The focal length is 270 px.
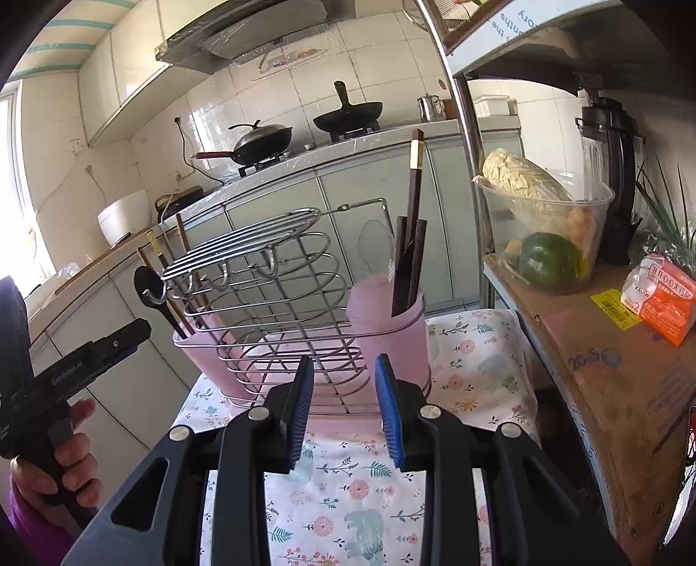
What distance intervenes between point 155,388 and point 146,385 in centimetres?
4.7

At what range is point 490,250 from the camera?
46.8cm

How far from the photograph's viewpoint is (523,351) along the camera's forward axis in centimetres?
30.5

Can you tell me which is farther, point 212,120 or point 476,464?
point 212,120

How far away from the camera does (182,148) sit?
126.6cm

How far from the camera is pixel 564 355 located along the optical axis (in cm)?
22.9

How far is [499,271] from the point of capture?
1.330 ft

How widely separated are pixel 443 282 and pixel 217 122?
150.8cm

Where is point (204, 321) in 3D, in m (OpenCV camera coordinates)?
(-0.151, 0.027, 0.257)

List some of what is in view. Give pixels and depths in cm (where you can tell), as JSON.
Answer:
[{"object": "blender", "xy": [609, 174]}, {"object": "black spoon", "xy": [150, 285], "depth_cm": 24.0}, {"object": "rack", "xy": [278, 278]}, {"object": "orange packet", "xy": [660, 296]}, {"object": "cardboard box", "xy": [609, 369]}]

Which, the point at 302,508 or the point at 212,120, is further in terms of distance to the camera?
the point at 212,120

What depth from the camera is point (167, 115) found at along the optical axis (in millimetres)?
1133

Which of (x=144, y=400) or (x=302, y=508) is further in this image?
(x=144, y=400)

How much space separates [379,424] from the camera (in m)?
0.25

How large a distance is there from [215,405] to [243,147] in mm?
1047

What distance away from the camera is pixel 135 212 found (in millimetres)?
958

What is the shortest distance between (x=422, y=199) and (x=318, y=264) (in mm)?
465

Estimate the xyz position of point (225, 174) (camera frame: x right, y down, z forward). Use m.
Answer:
(-0.726, -0.732, 1.371)
